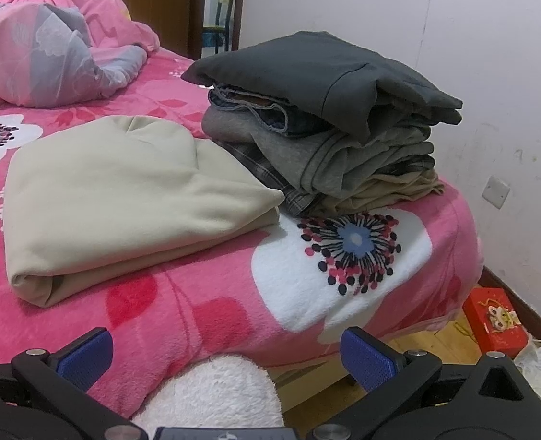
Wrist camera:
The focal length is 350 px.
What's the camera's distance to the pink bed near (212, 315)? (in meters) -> It's roughly 0.269 meters from the lens.
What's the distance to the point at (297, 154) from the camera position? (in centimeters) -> Its depth is about 34.4 centimeters.
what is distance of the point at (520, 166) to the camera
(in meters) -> It's roughly 0.954 meters from the lens.
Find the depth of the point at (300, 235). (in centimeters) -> About 36.0 centimeters from the camera.
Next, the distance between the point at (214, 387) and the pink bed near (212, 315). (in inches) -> Around 2.3 inches.
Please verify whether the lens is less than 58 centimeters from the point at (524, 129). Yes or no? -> no
